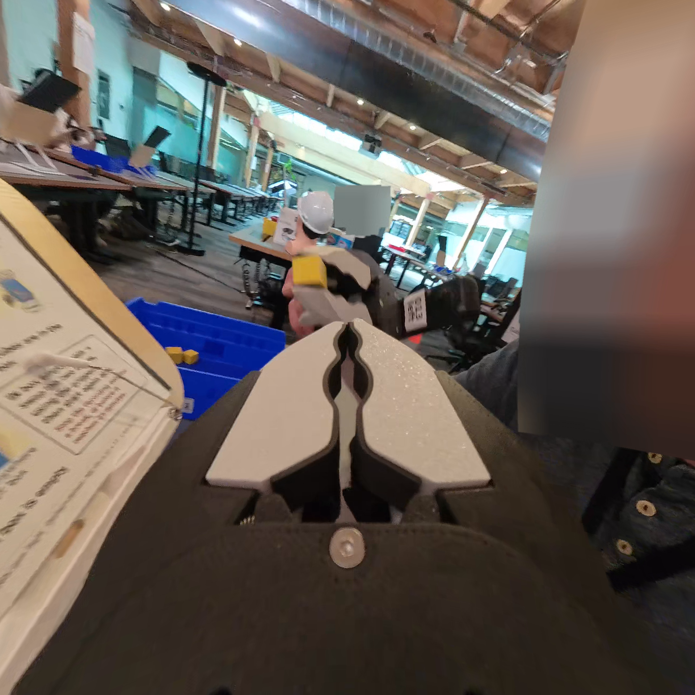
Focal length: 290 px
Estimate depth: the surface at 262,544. Approximately 1.9 in.
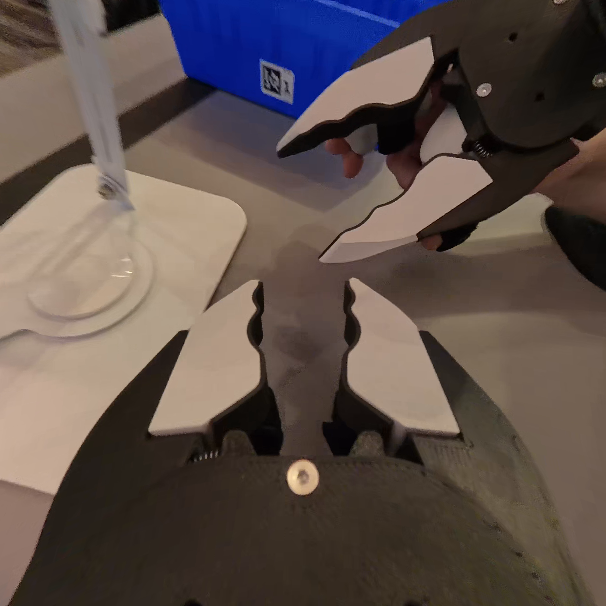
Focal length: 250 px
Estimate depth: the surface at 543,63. Approximately 4.3 in.
